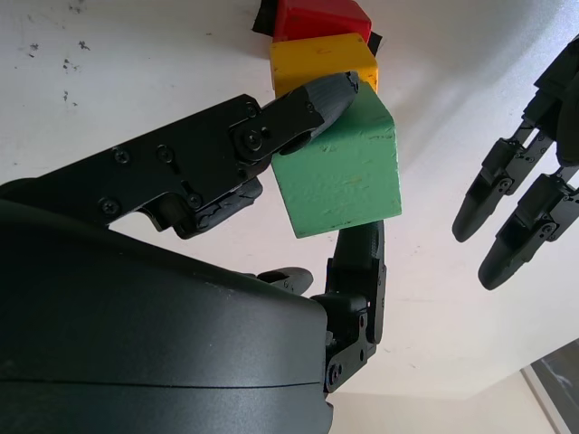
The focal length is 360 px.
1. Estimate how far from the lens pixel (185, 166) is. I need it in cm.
approx. 8.3 cm
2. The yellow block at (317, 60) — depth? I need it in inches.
approx. 6.4 in
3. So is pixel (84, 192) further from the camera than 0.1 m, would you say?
no
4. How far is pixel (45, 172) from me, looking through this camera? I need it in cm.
approx. 28.0 cm
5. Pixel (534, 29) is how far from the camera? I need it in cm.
approx. 24.5 cm
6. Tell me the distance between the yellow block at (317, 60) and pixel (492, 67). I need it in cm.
approx. 16.9 cm
